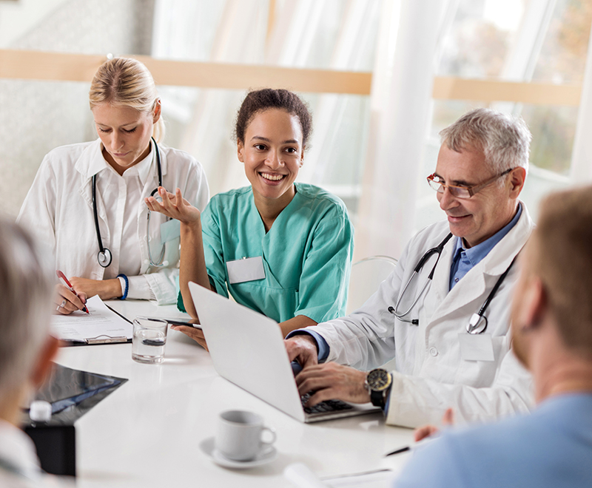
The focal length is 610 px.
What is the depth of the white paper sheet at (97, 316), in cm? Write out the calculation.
Edges: (50, 329), (132, 324)
True size ≈ 24.5 cm
Apparent size = √((132 - 50)² + (329 - 324)²) = 82 px
Distance = focal length · true size / apparent size = 610 · 24.5 / 82 = 182.3 cm
